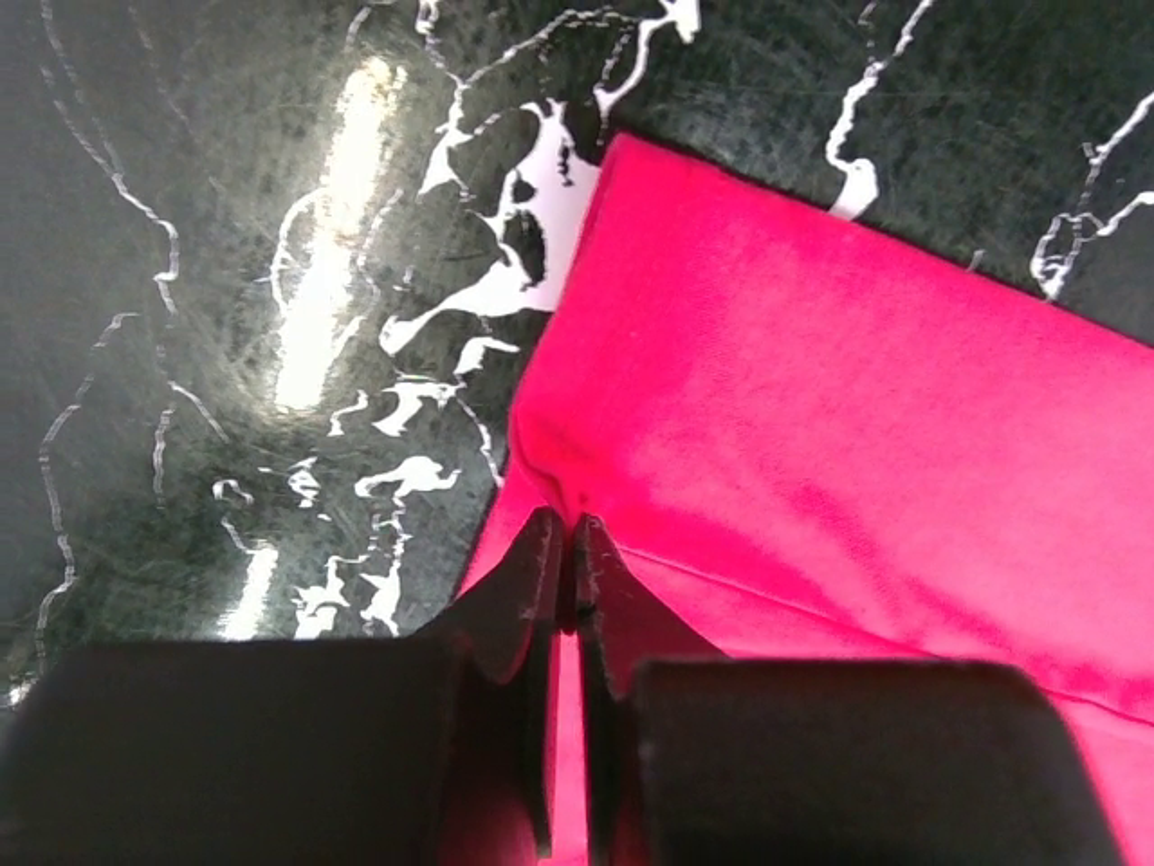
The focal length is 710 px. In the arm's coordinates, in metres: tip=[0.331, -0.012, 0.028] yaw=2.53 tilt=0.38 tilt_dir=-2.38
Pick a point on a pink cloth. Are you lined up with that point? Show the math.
Pink cloth: pixel (851, 450)
Where the gripper would land: (567, 498)
Error right in the picture ≈ 0.066 m
Error up in the picture ≈ 0.011 m
Picture right, in the arm's axes = (cos(yaw), sin(yaw)) = (cos(2.53), sin(2.53)) = (-0.819, 0.574)
Picture up, in the arm's axes = (-sin(yaw), cos(yaw)) = (-0.574, -0.819)
Move = error right · picture right + error up · picture up = 0.066 · (-0.819, 0.574) + 0.011 · (-0.574, -0.819) = (-0.060, 0.029) m
New position = tip + move = (0.331, -0.012) + (-0.060, 0.029) = (0.271, 0.017) m
Length of the move = √((-0.060)² + 0.029²) = 0.067 m
Lined up (within 0.02 m)? 0.067 ≥ 0.02, so no
